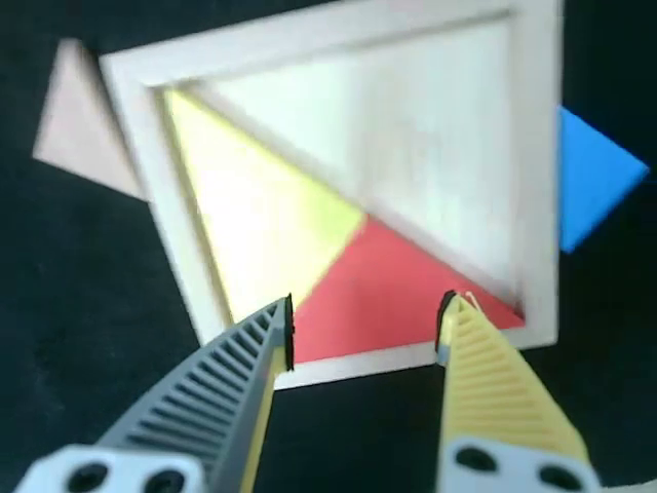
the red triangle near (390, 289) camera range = 155 mm.
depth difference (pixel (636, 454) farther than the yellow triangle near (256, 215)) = 42 mm.
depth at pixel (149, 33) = 127 mm.
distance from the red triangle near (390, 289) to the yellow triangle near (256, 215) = 51 mm.
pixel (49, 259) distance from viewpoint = 153 mm.
